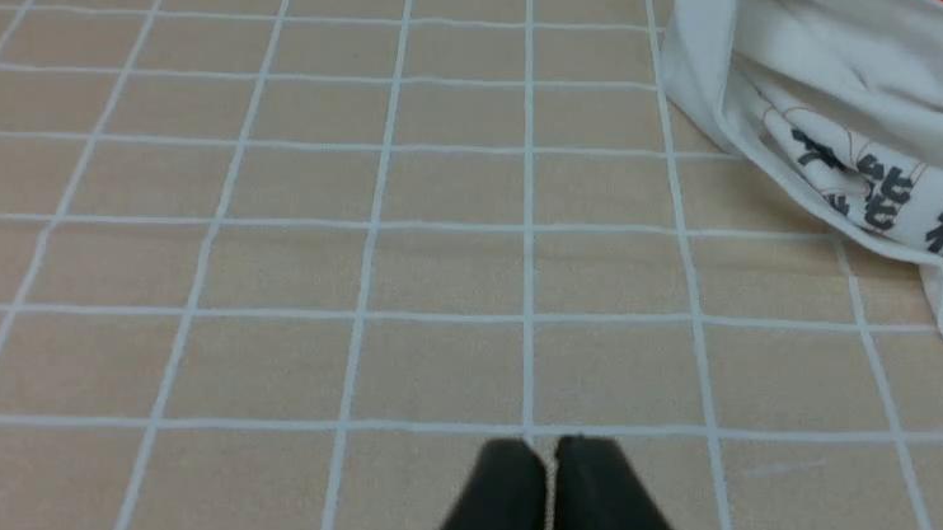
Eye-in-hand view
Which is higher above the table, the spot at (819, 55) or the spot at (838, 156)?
the spot at (819, 55)
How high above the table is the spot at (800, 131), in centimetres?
2.6 cm
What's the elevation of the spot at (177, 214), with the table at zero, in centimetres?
0.0 cm
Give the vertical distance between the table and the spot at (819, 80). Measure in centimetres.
4.5 cm
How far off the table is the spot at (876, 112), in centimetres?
4.5 cm
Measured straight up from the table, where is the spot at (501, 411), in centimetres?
0.0 cm
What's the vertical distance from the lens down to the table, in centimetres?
23.2 cm
